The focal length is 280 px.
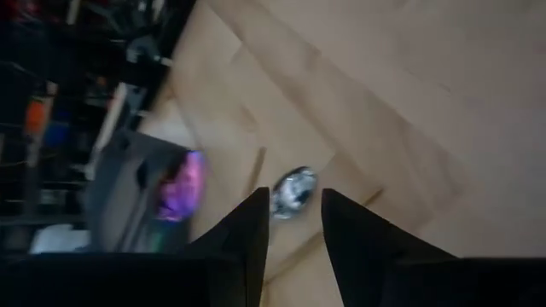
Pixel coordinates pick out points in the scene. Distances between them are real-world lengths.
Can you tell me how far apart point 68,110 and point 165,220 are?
2.86 meters

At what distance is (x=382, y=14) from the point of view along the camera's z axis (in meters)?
0.20

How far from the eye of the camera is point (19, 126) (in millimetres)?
2933

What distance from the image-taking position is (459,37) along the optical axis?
165 millimetres

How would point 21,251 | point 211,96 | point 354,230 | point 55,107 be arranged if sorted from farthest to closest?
1. point 21,251
2. point 55,107
3. point 211,96
4. point 354,230

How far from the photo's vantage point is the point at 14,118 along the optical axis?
9.429 ft

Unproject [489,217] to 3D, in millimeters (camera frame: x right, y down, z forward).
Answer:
(113, 32, 144)

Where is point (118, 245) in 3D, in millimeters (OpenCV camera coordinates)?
(-204, 116, 356)

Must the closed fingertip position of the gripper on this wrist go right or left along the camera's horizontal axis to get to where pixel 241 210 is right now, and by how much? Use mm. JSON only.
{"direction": "left", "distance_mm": 20}

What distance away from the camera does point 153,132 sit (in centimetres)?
46.4

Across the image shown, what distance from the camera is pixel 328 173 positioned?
0.22 metres

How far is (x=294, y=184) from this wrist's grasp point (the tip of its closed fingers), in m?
0.12

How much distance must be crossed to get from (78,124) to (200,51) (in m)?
2.62

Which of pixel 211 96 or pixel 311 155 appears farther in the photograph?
pixel 211 96

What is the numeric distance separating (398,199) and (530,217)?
2.47 inches

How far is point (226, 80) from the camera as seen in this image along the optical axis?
33.1 centimetres

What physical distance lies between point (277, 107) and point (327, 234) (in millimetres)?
184

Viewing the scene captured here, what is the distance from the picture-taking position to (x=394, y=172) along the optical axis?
7.13 inches

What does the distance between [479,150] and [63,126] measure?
320.3 cm

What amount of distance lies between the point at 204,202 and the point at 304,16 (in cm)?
23.0

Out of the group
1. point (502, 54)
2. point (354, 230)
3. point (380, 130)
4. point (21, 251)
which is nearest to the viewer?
point (354, 230)

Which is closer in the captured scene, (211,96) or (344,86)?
(344,86)

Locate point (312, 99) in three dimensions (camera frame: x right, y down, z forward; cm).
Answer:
(3.2, -4.9, 23.7)

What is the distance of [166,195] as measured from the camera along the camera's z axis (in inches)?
13.07

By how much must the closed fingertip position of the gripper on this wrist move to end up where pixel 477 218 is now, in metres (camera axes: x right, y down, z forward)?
(0.099, 0.015, 0.038)

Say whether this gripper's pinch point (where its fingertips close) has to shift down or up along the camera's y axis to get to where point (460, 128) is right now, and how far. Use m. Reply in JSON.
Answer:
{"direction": "up", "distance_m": 0.035}

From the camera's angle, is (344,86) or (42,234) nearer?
(344,86)
